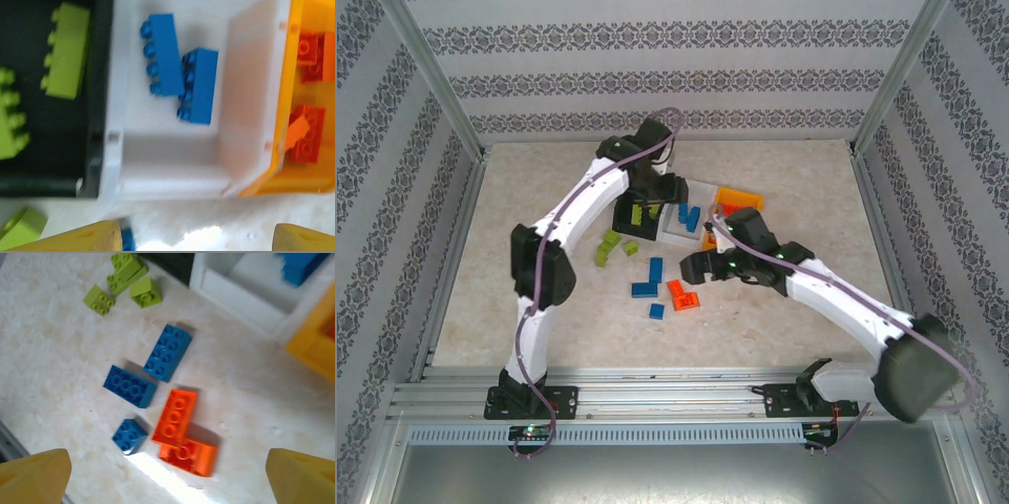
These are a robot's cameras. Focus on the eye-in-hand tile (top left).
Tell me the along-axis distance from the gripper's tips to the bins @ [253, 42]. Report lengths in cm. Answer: Still 15.6 cm.
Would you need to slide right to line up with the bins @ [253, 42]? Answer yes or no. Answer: Yes
